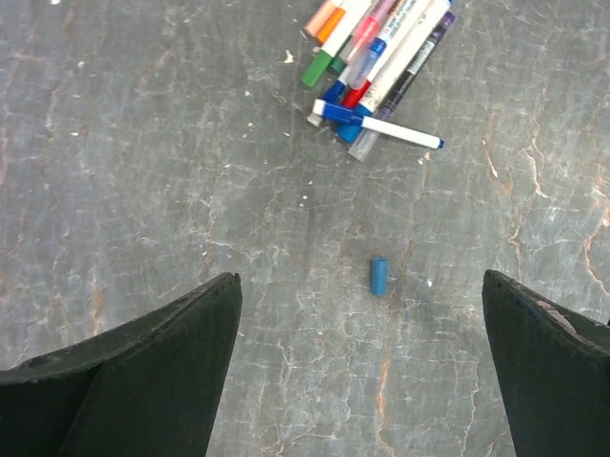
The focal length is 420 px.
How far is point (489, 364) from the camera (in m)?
0.37
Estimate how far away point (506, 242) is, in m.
0.36
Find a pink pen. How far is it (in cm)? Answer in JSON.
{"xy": [368, 28], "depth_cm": 32.8}
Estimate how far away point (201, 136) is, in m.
0.35
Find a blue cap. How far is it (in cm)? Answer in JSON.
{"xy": [380, 262], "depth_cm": 35.7}
